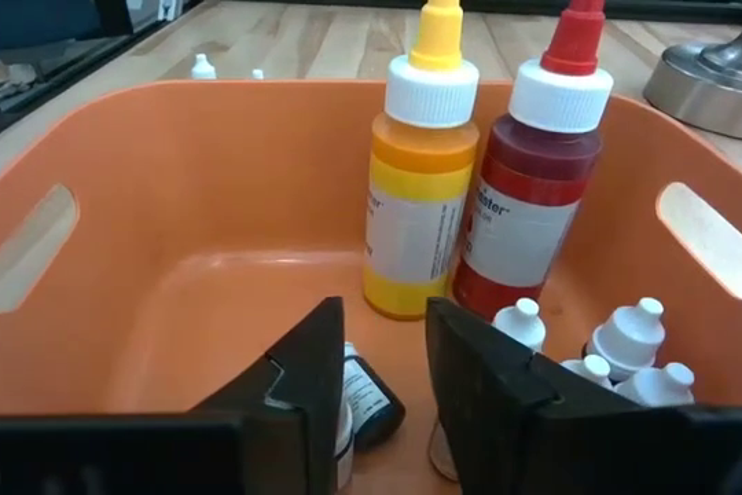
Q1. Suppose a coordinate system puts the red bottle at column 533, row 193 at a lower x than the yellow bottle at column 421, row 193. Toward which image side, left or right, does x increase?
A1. left

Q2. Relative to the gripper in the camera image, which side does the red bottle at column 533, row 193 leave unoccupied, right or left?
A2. left

